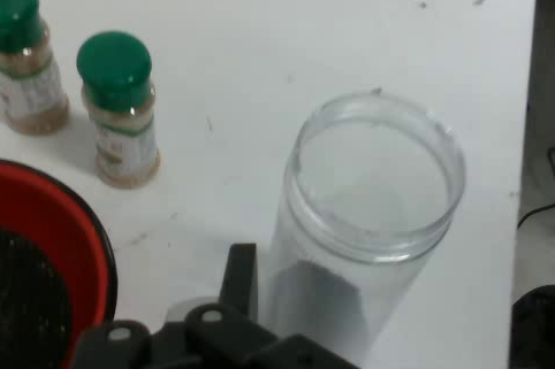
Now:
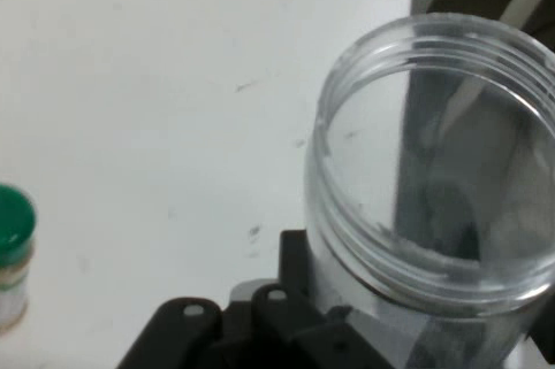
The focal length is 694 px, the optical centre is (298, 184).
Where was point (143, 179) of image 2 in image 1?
[262, 47]
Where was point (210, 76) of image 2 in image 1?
out of view
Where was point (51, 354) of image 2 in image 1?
[183, 204]
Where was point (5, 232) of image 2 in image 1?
[122, 74]
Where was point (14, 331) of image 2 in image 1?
[149, 184]
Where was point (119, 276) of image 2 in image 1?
[242, 136]
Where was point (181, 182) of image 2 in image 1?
[299, 47]
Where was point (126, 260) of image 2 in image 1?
[248, 121]
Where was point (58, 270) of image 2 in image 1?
[185, 131]
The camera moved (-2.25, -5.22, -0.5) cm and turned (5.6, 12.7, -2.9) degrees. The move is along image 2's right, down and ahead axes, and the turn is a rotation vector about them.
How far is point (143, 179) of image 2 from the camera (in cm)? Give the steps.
Match in image 1: (262, 47)
Lens distortion: small
With the camera's turn undone = (262, 47) rotated by (-5.6, -12.7, 2.9) degrees = (111, 107)
Shift in y = 107 − 179 = -72 px
Pixels from centre = 107 − 184 = -77 px
Depth = (focal length × move down − pixels from centre × move ahead) / shift = (694 × (-5.22) − (-77) × (-0.5)) / (-72) = (-3622.68 − 38.5) / (-72) = -3661.18 / (-72) = 50.8 cm
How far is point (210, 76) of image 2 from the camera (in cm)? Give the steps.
Match in image 1: out of view, so can't triangulate
Estimated depth ≈ 58.6 cm
